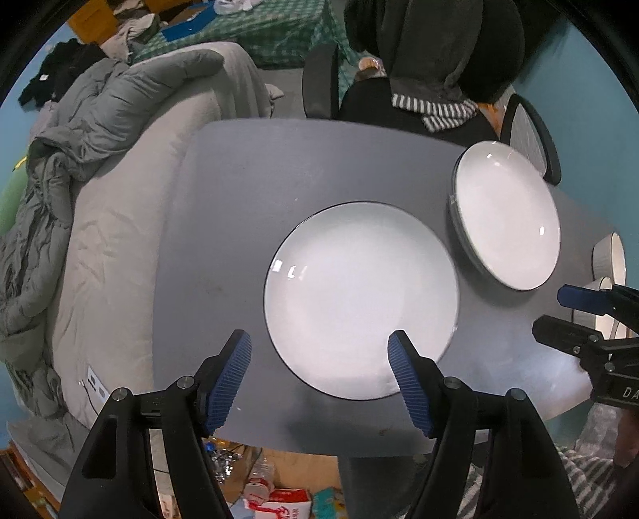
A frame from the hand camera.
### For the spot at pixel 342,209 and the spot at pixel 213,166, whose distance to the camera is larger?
the spot at pixel 213,166

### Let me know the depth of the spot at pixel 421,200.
roughly 0.233m

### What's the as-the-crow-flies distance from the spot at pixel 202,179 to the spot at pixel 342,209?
roughly 0.161m

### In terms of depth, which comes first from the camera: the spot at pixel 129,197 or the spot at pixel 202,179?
the spot at pixel 202,179

